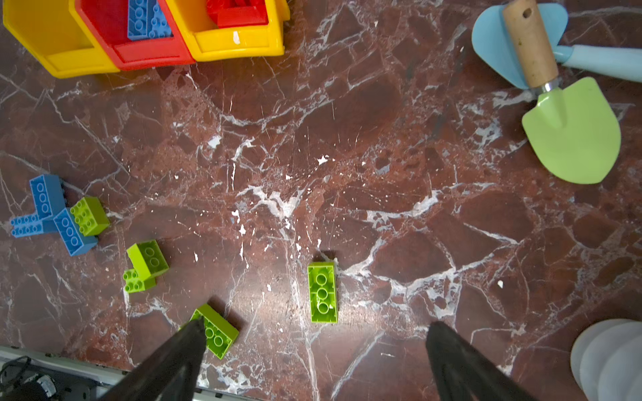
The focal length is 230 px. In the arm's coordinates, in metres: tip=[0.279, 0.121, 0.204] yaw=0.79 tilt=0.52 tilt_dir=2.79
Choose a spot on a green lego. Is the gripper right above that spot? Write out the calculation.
Green lego: at (324, 311)
Spot straight below the gripper: (345, 244)
Error right in the image ≈ -0.024 m
Error up in the image ≈ -0.071 m
Image right, in the arm's axes = (cos(yaw), sin(yaw)) = (cos(0.79), sin(0.79)) = (0.704, 0.710)
Image up, in the arm's axes = (-sin(yaw), cos(yaw)) = (-0.710, 0.704)
Move = error right × image right + error up × image up = -0.024 × (0.704, 0.710) + (-0.071) × (-0.710, 0.704) = (0.034, -0.067) m
New position = tip + move = (0.279, 0.121) + (0.034, -0.067) = (0.313, 0.054) m
Distance to move = √(0.034² + (-0.067)²) = 0.075 m
Lined up (within 0.02 m)? 0.075 ≥ 0.02, so no
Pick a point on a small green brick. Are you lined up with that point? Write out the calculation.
Small green brick: at (145, 256)
Spot straight below the gripper: (345, 244)
Error right in the image ≈ -0.278 m
Error up in the image ≈ -0.022 m
Image right, in the arm's axes = (cos(yaw), sin(yaw)) = (cos(0.79), sin(0.79)) = (0.704, 0.710)
Image up, in the arm's axes = (-sin(yaw), cos(yaw)) = (-0.710, 0.704)
Move = error right × image right + error up × image up = -0.278 × (0.704, 0.710) + (-0.022) × (-0.710, 0.704) = (-0.180, -0.213) m
New position = tip + move = (0.279, 0.121) + (-0.180, -0.213) = (0.099, -0.092) m
Distance to move = √((-0.180)² + (-0.213)²) = 0.279 m
Lined up (within 0.02 m)? 0.279 ≥ 0.02, so no
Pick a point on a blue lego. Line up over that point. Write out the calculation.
Blue lego: at (79, 244)
Spot straight below the gripper: (345, 244)
Error right in the image ≈ -0.407 m
Error up in the image ≈ -0.011 m
Image right, in the arm's axes = (cos(yaw), sin(yaw)) = (cos(0.79), sin(0.79)) = (0.704, 0.710)
Image up, in the arm's axes = (-sin(yaw), cos(yaw)) = (-0.710, 0.704)
Move = error right × image right + error up × image up = -0.407 × (0.704, 0.710) + (-0.011) × (-0.710, 0.704) = (-0.279, -0.297) m
New position = tip + move = (0.279, 0.121) + (-0.279, -0.297) = (0.000, -0.176) m
Distance to move = √((-0.279)² + (-0.297)²) = 0.407 m
Already lined up (within 0.02 m)? 0.407 ≥ 0.02, so no
